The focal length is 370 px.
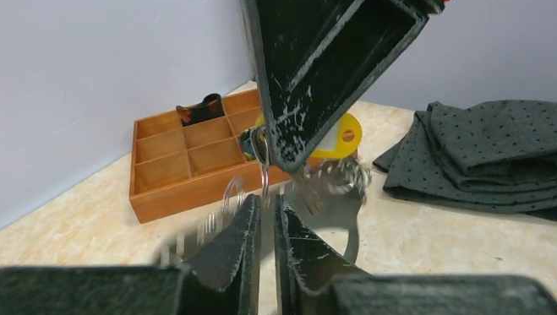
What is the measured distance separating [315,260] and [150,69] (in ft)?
2.37

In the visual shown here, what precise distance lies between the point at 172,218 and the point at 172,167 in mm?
97

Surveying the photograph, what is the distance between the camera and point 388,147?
0.60m

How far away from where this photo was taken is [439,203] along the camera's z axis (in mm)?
477

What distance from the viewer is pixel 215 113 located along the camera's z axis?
2.202 feet

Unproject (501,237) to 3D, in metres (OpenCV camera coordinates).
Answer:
(0.255, 0.092, 0.421)

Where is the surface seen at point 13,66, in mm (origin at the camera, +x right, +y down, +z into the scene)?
(-406, -140, 541)

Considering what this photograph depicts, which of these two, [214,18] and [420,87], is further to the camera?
[214,18]

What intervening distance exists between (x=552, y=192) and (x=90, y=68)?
71.3cm

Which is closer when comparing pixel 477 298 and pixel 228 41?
pixel 477 298

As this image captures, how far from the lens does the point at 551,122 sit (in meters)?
0.47

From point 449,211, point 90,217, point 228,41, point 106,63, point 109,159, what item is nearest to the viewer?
point 449,211

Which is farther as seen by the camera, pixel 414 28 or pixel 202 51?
pixel 202 51

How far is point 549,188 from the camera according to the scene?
44.5 centimetres

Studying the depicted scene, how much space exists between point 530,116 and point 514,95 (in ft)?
0.47

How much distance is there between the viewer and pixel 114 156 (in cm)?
70.5

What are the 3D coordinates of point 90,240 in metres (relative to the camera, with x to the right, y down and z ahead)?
(-0.269, 0.119, 0.513)

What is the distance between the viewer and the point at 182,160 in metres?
0.59

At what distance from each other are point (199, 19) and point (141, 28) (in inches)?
5.62

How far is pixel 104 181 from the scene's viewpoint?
0.63 metres

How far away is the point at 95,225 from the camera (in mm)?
538

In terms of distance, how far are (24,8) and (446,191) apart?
65.8 centimetres

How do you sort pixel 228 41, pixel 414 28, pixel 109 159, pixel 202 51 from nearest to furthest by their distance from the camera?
pixel 414 28 < pixel 109 159 < pixel 202 51 < pixel 228 41
